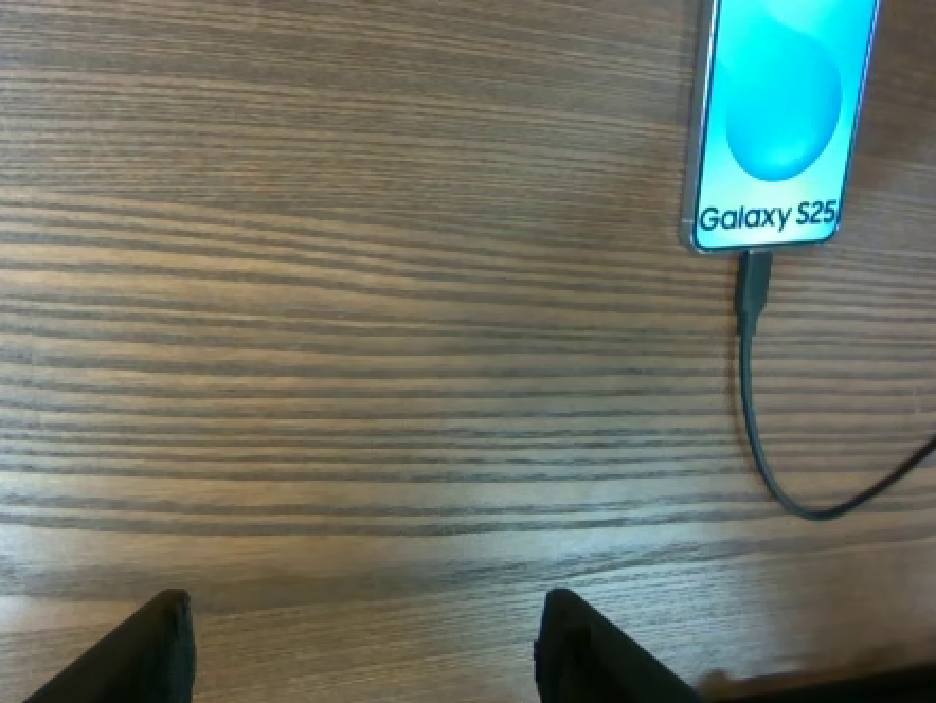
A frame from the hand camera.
> Which way should I jog the tool to line it up with the phone, left or right?
(A) left
(B) right
(B)
> How far above or below the gripper's pointing line is the phone in the wrist camera image?
(A) 6 cm down
(B) 6 cm up
(B)
> What distance along the pointing axis separates the jaws from the phone?
(A) 6 cm
(B) 11 cm
(C) 4 cm
(D) 20 cm
(D)
